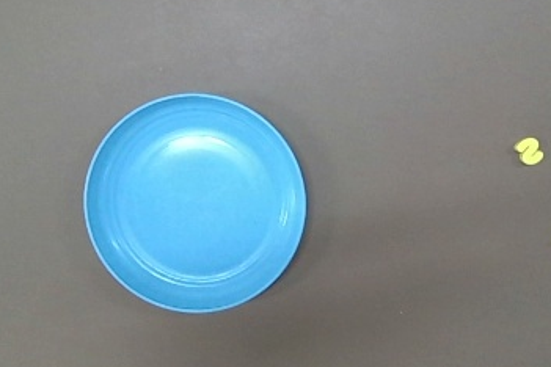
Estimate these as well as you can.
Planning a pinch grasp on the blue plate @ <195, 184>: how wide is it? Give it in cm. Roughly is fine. 20 centimetres.
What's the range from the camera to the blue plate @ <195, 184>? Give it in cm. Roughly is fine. 56 centimetres.
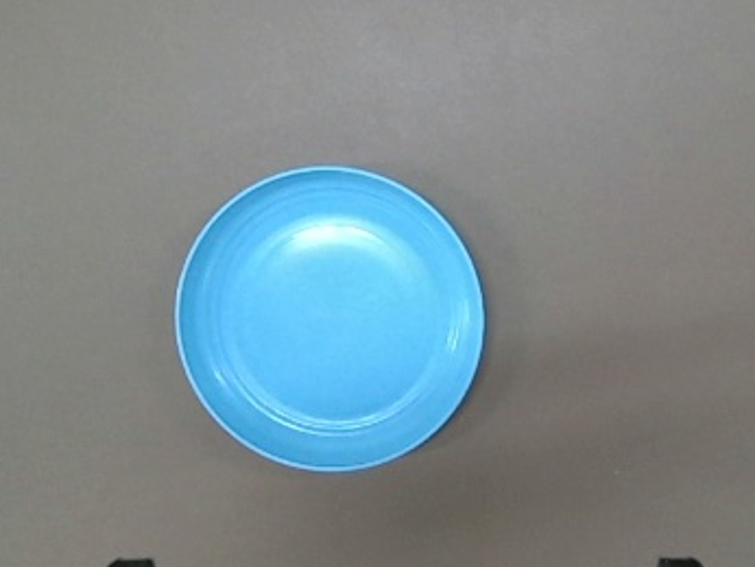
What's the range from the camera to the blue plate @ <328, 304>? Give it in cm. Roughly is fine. 56 centimetres.
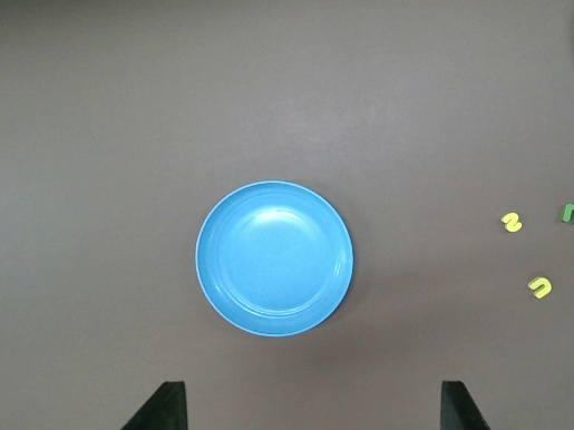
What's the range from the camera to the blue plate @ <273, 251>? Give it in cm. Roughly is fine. 56 centimetres.
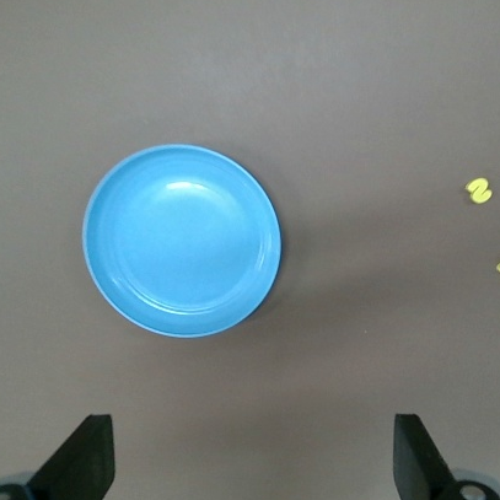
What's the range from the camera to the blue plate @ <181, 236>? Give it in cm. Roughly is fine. 50 centimetres.
